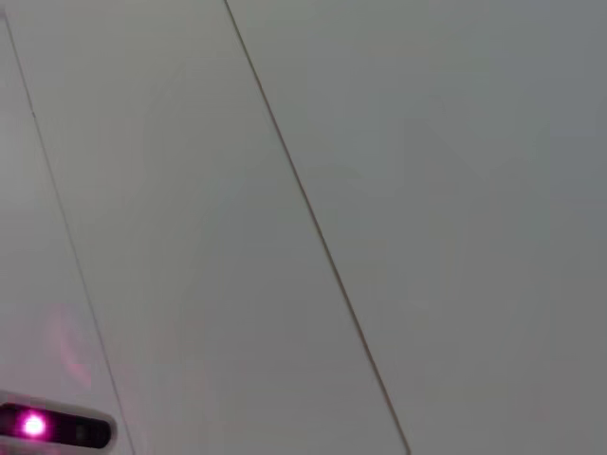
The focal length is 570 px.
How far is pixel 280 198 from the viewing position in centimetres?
55.5

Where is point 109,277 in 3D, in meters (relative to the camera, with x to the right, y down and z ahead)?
(-0.248, 0.059, 0.713)

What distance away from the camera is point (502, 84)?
432 millimetres

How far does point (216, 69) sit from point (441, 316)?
0.338 m

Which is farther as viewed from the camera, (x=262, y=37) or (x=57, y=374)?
(x=57, y=374)

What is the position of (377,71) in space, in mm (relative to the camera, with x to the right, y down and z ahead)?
(57, -135, 492)

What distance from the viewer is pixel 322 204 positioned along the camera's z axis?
527mm

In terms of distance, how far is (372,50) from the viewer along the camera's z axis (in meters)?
0.494

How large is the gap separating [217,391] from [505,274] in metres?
0.333

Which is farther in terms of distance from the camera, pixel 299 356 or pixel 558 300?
pixel 299 356

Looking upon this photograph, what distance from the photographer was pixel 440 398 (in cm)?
46.2

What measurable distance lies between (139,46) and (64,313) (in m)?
0.365

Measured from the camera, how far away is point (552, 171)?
0.412 metres

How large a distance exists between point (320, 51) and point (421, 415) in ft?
1.079

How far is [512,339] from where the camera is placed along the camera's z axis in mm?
427

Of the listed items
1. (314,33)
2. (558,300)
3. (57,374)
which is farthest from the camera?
(57,374)

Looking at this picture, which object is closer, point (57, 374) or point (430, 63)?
point (430, 63)

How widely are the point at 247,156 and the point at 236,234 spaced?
0.263 ft

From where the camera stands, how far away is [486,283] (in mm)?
439

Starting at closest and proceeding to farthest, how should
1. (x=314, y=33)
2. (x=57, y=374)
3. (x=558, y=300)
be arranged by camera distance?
(x=558, y=300) → (x=314, y=33) → (x=57, y=374)

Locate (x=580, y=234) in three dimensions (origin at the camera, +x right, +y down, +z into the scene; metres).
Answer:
(0.186, 0.004, 0.399)

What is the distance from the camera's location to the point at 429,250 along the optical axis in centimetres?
46.7

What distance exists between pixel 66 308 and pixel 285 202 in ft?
1.293
